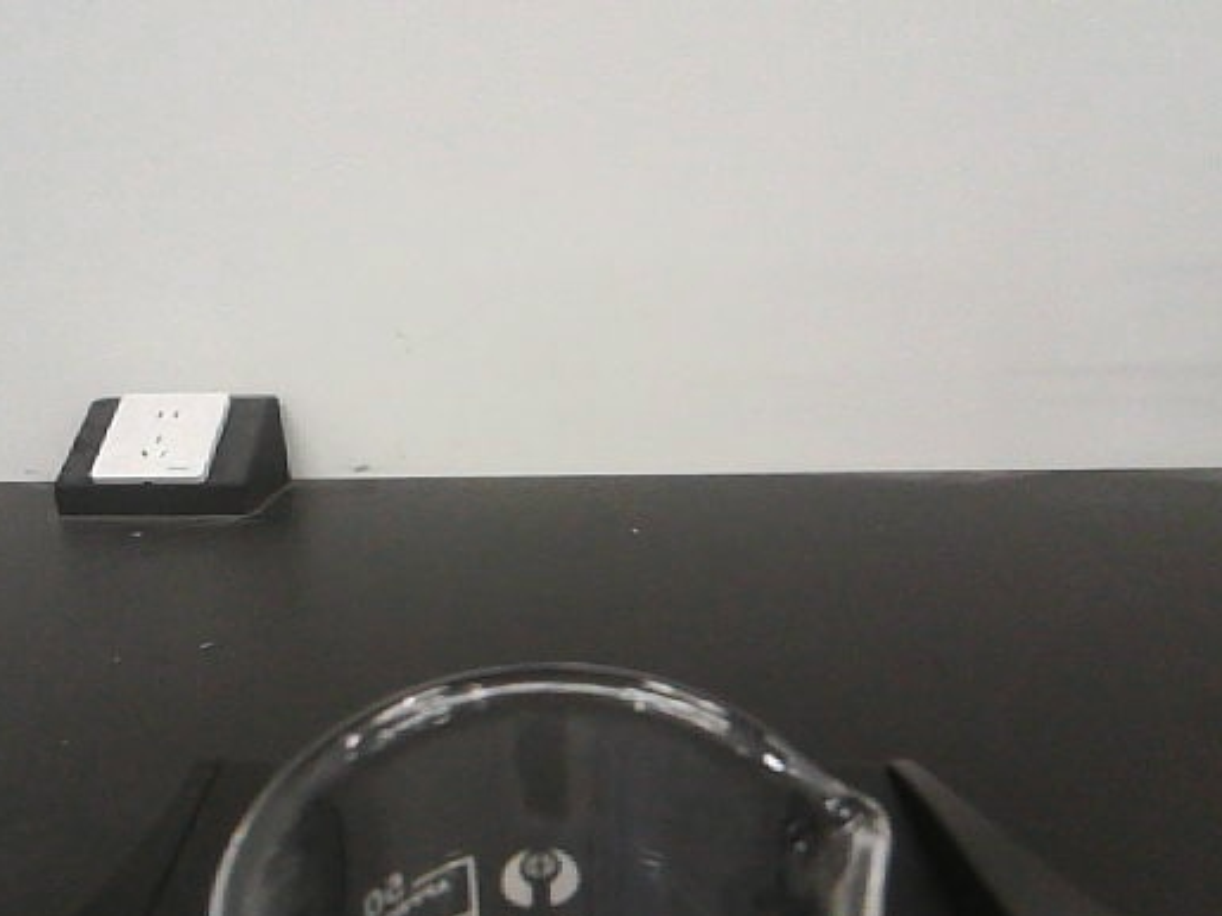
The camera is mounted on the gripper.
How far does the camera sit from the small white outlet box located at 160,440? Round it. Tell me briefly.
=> Measured from the camera, the small white outlet box located at 160,440 is 86 centimetres away.
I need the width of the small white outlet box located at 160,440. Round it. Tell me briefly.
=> Width-wise, the small white outlet box located at 160,440 comes in at 9 centimetres.
